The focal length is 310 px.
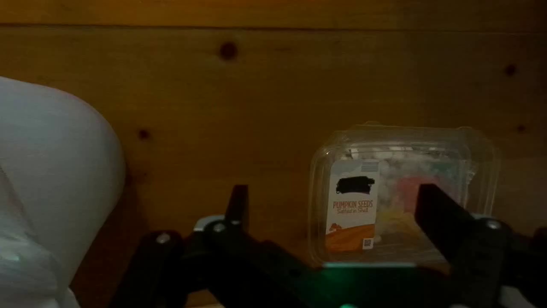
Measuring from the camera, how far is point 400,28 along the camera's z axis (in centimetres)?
35.2

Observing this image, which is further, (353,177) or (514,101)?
(514,101)

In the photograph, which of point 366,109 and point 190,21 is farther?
point 366,109

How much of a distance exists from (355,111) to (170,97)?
0.202m

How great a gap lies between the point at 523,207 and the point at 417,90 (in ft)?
0.742

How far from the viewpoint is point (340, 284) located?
0.264 feet

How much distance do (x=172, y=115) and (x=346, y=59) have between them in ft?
0.646

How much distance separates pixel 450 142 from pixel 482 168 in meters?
0.045

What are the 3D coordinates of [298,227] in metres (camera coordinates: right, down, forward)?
(0.026, 0.084, 0.369)

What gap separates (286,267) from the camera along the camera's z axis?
87 millimetres

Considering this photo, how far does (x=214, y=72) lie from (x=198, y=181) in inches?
4.64

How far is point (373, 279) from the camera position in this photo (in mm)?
91

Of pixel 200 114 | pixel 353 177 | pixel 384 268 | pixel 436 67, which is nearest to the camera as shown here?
pixel 384 268

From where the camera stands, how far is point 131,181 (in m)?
0.332

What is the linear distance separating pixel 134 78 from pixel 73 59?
0.057m

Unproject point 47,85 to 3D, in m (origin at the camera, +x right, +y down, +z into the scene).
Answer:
(-0.221, -0.068, 0.304)

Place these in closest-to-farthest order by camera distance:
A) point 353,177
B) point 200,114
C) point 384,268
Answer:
point 384,268, point 353,177, point 200,114

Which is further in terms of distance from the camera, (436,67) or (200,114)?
(436,67)

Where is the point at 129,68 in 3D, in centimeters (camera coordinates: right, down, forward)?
(-14.7, -8.6, 31.3)

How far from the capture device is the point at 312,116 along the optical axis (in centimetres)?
35.1

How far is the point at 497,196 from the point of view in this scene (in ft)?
1.340

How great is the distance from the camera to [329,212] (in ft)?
0.974

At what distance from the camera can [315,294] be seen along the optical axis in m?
0.074
